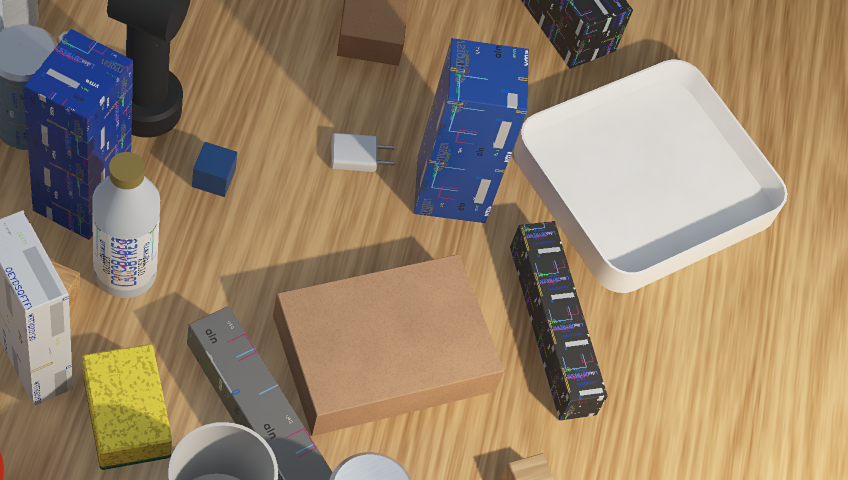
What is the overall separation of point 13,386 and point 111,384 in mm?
97

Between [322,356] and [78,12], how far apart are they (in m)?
0.480

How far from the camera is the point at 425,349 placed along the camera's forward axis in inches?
60.42

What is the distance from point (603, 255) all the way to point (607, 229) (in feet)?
0.209

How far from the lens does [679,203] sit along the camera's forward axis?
171.7cm

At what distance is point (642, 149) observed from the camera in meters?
1.745

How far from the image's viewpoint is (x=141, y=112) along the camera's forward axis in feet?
5.347

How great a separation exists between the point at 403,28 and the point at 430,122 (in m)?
0.159

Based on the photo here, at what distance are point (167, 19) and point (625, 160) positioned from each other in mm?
512

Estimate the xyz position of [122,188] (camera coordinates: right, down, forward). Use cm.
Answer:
(-25.8, -4.4, 142.7)

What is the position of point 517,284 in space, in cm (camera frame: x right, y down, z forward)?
(9.2, 4.4, 164.0)

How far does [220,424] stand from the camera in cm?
139.6

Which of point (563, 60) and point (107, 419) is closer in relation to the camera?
point (107, 419)

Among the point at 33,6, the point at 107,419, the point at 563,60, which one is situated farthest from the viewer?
the point at 563,60

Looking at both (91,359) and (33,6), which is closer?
(91,359)

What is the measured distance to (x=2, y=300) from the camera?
1.418 meters

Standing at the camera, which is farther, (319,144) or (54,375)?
(319,144)

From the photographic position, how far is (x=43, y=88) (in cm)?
142.3

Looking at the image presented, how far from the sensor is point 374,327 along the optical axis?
1.538m

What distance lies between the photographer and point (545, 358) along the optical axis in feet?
5.213

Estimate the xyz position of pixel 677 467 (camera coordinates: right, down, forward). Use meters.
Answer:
(0.238, 0.214, 1.566)

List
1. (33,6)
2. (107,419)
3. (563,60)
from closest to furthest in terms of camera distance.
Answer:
(107,419)
(33,6)
(563,60)

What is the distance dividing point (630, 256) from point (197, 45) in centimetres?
49.6
